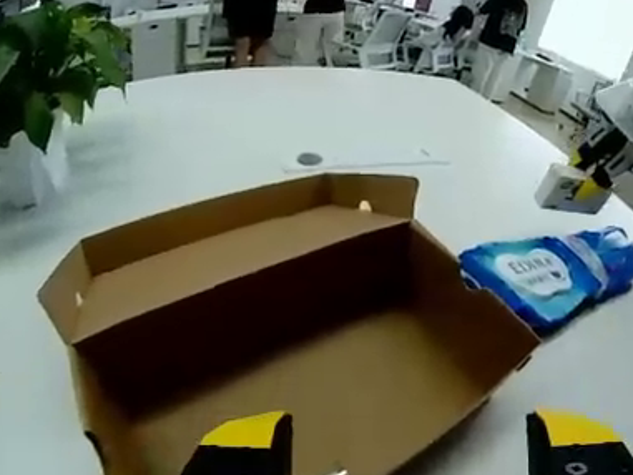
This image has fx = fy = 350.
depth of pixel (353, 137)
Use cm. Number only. 62.5
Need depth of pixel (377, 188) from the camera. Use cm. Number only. 34.2
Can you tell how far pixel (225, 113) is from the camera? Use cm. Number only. 67.5
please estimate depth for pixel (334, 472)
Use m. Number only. 0.199
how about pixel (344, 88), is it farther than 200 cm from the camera no
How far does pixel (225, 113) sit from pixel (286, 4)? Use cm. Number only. 265.5
